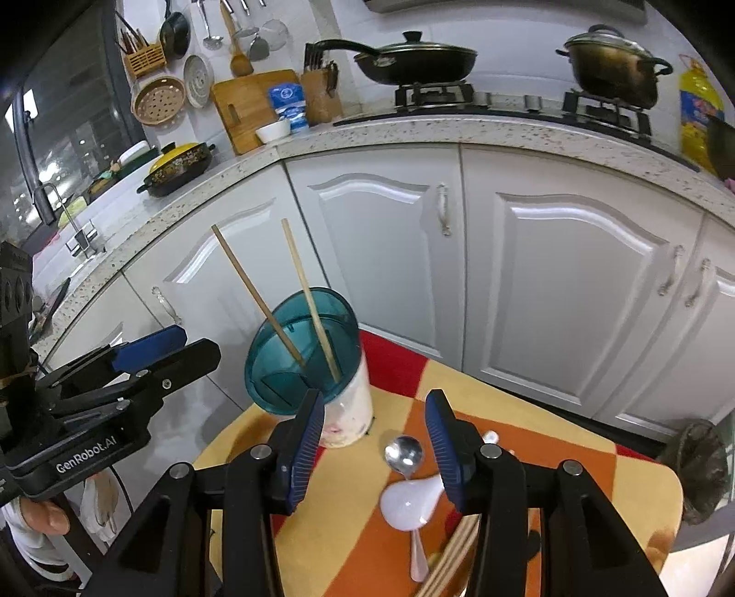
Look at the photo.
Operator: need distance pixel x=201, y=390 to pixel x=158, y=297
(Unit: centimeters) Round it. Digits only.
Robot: 27
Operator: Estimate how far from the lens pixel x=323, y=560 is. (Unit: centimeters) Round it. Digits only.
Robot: 21
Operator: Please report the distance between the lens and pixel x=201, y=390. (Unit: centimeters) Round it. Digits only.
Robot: 61
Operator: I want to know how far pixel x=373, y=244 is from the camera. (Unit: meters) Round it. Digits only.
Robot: 0.67
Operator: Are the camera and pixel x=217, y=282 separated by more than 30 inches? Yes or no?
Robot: no
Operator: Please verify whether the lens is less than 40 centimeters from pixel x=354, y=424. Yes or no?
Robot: yes
